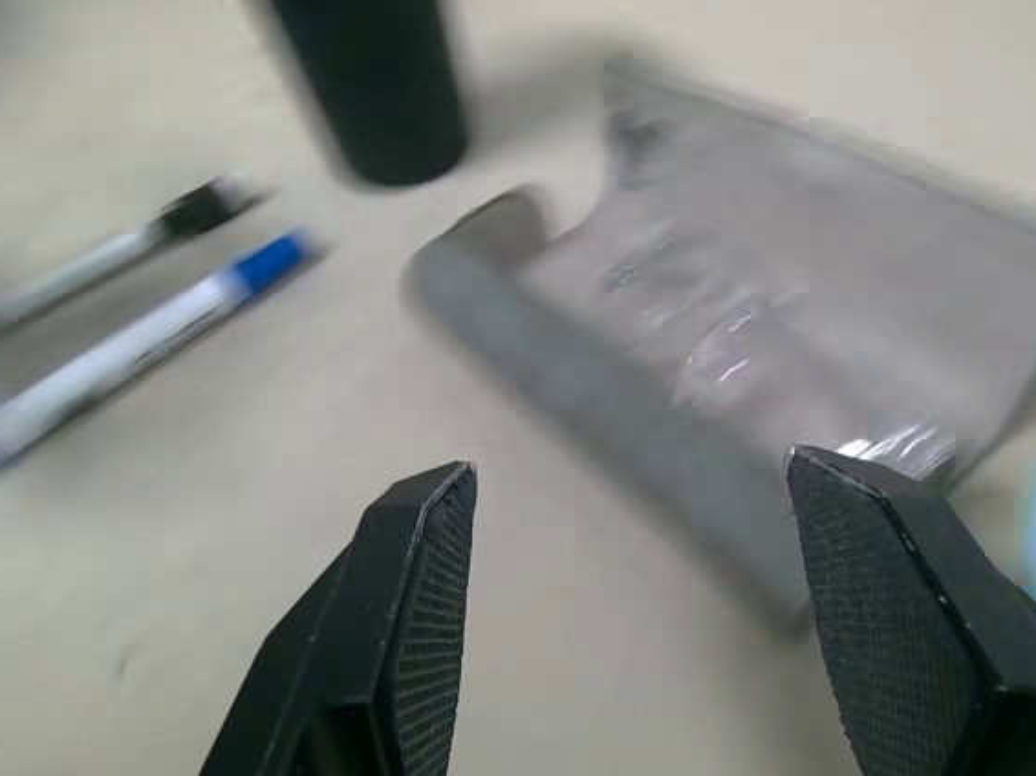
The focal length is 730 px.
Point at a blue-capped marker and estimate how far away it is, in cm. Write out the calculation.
Position in the image: (125, 355)
Endpoints: (130, 325), (155, 363)
Size in pixels = sqrt((155 - 130)**2 + (363 - 325)**2) = 45 px
Actual size ~ 1.5 cm
Distance from the camera = focal length * actual size / size in pixels = 730 * 1.5 / 45 = 24.3 cm
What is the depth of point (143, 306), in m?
0.265
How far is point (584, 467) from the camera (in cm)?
19.0
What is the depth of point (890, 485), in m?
0.082
